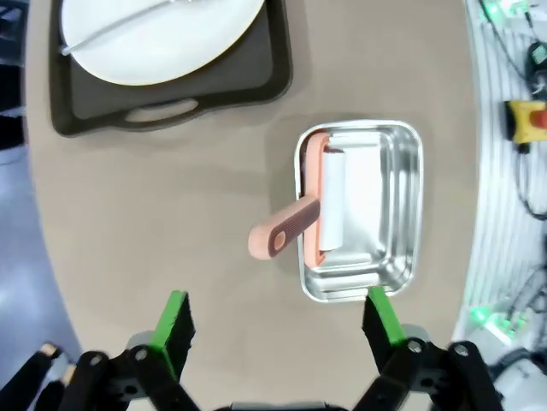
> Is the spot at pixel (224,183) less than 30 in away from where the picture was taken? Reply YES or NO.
YES
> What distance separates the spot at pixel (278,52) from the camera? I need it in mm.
303 mm
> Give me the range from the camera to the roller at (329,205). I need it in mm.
300 mm
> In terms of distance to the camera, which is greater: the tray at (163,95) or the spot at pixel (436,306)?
the spot at pixel (436,306)
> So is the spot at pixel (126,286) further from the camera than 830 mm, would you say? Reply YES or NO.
NO
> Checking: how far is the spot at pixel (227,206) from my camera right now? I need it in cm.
34.8 cm
